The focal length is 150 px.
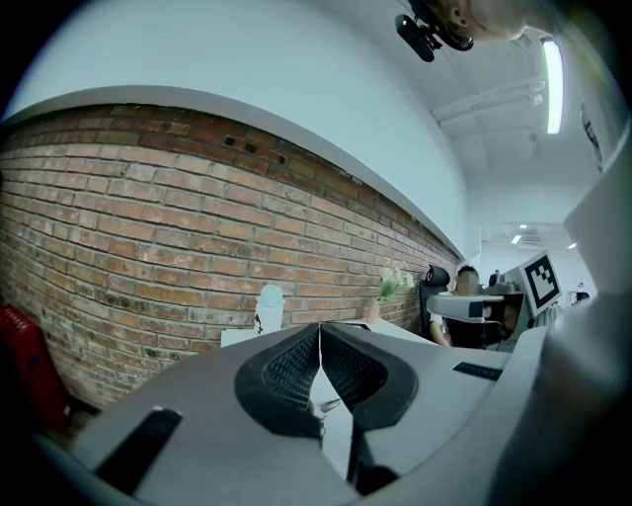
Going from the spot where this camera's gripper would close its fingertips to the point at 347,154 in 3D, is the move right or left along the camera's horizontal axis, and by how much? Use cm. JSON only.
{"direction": "right", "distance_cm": 9.9}

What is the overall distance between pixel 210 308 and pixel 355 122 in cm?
84.5

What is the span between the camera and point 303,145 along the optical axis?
46.7 cm

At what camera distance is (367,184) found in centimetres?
65.1

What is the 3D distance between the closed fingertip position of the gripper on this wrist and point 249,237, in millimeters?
427

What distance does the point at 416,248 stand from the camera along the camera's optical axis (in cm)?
103.2

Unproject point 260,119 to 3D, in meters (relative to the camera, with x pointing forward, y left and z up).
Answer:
(0.347, 0.172, 0.404)

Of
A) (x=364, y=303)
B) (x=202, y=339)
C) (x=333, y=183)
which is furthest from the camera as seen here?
(x=364, y=303)

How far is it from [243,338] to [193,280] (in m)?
0.24

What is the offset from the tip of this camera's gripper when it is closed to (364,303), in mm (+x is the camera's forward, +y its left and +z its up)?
(647, -248, -224)

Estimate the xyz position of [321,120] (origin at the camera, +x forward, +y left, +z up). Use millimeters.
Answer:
(391, -14, 429)

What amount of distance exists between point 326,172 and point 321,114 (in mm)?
232

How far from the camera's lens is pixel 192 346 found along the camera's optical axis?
36.7cm

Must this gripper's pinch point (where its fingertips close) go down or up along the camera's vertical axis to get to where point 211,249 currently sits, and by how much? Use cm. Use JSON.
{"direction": "up", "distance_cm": 6.2}

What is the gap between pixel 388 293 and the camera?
2.219 feet

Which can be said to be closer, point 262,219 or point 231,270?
point 231,270

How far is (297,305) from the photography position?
559 mm

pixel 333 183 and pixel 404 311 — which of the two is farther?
pixel 404 311

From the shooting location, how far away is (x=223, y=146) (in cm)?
38.3

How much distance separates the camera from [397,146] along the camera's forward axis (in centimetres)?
59.8

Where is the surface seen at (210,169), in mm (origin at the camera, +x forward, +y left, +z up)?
(375, 333, 260)

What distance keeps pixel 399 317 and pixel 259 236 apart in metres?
1.09

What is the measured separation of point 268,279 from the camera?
0.50m

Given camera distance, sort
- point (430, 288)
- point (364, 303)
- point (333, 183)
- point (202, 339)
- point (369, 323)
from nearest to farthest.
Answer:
point (202, 339) → point (333, 183) → point (369, 323) → point (364, 303) → point (430, 288)

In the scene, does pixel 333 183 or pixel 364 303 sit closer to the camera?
pixel 333 183

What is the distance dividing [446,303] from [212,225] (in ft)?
1.84

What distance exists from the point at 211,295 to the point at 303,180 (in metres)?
0.52
